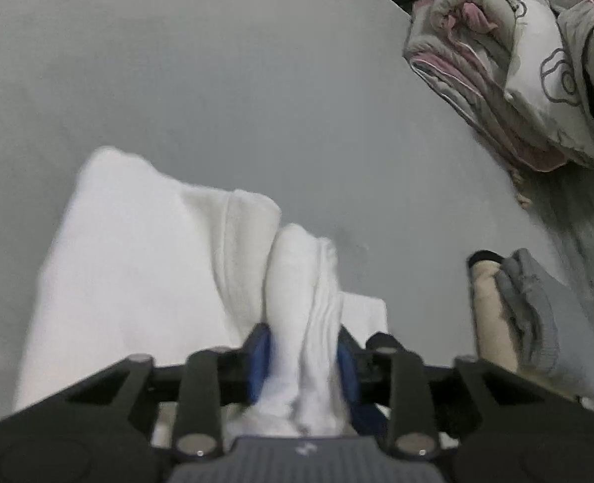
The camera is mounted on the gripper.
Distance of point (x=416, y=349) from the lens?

It's 0.301 metres away.

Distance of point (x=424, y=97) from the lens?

It's 0.666 metres away.

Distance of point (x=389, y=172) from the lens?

It's 0.418 metres away.

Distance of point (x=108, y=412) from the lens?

It's 0.065 metres away.

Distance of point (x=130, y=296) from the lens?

It's 0.149 metres away.

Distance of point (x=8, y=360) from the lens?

It's 0.133 metres away.

